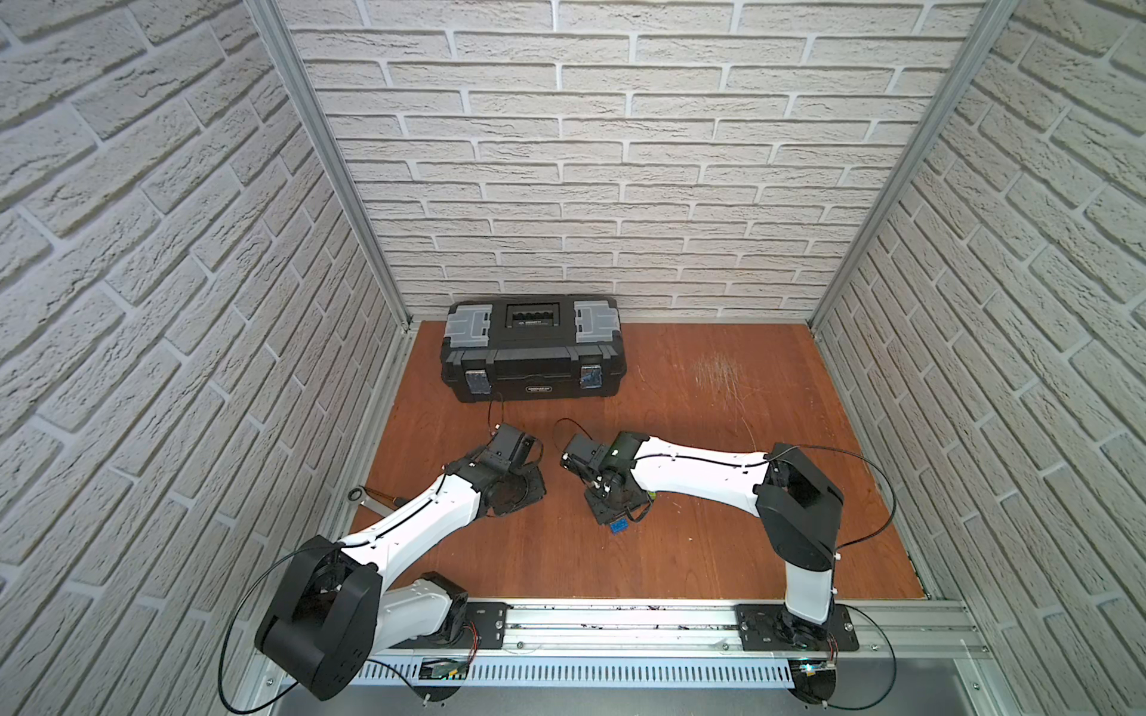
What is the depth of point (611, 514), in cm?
75.7
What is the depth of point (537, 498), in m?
0.786
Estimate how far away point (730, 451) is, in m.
0.557
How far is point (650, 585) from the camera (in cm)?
80.6
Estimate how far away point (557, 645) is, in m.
0.743
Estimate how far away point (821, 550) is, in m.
0.472
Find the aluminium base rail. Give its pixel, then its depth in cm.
(534, 628), 76.8 cm
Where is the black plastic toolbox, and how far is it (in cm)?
(514, 349), 93.4 cm
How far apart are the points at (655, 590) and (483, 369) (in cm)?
55.8
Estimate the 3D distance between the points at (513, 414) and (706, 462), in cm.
58.9
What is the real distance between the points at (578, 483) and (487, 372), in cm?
36.0
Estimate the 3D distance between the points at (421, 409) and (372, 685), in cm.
53.7
